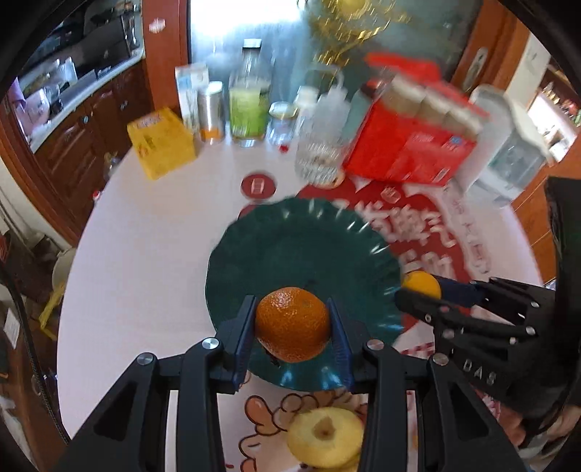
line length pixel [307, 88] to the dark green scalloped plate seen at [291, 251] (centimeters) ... 35.5
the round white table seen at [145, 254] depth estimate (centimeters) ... 26.1
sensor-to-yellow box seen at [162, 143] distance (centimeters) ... 30.7
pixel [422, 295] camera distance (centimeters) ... 13.6
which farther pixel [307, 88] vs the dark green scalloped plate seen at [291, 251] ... pixel [307, 88]
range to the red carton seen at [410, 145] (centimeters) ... 30.5
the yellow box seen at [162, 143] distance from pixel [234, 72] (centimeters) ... 17.1
